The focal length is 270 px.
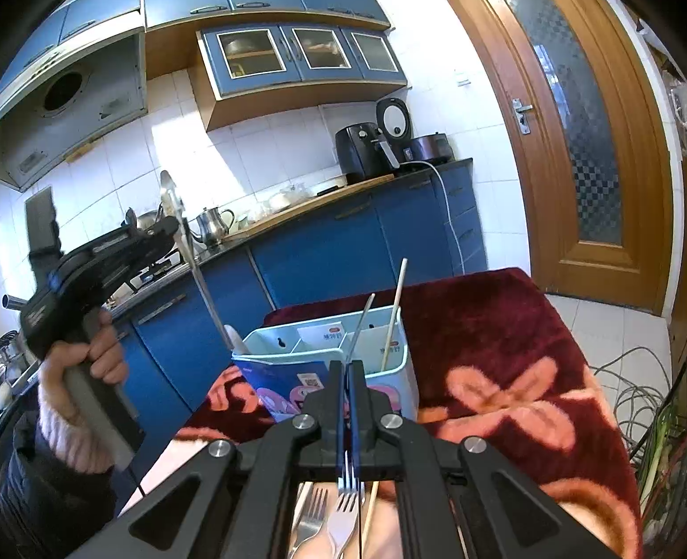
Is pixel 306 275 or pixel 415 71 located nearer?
pixel 306 275

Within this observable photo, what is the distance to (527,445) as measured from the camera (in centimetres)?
16.6

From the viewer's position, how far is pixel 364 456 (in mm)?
66

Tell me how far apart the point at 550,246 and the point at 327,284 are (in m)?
1.15

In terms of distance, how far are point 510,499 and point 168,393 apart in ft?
2.63

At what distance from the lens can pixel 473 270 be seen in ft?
4.58

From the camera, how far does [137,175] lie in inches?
33.67

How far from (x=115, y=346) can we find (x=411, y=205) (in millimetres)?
1068

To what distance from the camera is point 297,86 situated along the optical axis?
0.93 metres

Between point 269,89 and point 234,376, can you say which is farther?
point 269,89

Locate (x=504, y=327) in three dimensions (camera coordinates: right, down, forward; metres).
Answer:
(0.223, 0.063, 0.326)

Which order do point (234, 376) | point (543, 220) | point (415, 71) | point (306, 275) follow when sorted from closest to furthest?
point (234, 376), point (306, 275), point (543, 220), point (415, 71)

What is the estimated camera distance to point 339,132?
1.15 meters

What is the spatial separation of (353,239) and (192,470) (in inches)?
34.40

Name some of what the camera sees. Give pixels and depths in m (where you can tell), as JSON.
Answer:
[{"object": "fork", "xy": [350, 479]}, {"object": "steel spoon", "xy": [190, 253], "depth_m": 0.232}, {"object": "maroon flowered blanket", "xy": [497, 346], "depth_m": 0.301}, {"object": "chopstick", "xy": [393, 314], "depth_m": 0.258}, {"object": "white spoon", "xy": [236, 342], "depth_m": 0.274}, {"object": "pale-blue utensil box", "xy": [283, 375], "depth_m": 0.247}]

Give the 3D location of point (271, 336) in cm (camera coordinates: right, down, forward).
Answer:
(-9.1, 7.1, 33.0)

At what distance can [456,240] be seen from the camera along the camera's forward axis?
4.139 feet

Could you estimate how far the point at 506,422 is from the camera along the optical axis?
7.82 inches
